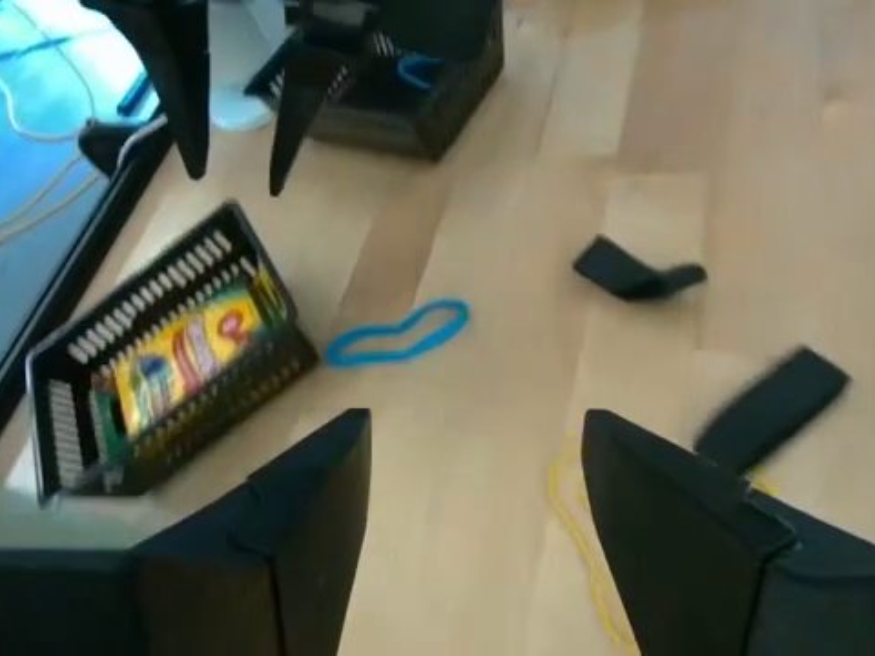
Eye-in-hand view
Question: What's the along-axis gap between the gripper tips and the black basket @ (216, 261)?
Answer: 9.9 in

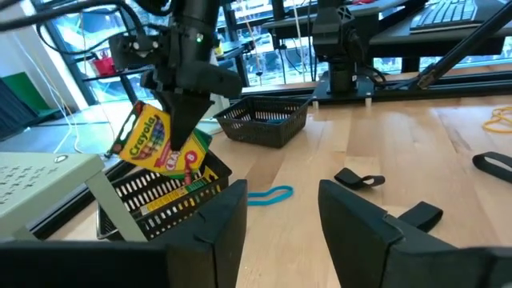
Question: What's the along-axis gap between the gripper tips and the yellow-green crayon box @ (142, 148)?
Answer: 7.5 in

